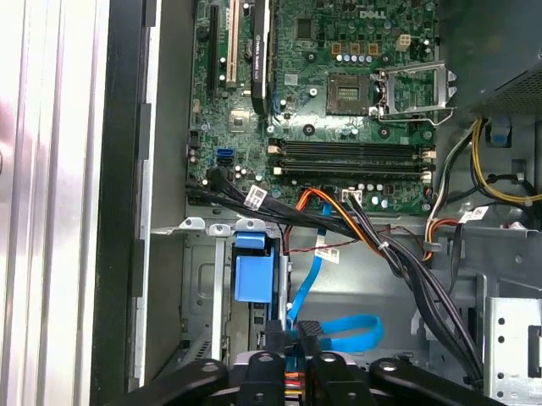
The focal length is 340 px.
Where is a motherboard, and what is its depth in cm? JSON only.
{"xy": [315, 95], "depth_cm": 33.7}
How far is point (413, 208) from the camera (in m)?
0.33
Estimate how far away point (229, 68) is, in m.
0.33
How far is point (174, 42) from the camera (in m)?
0.25
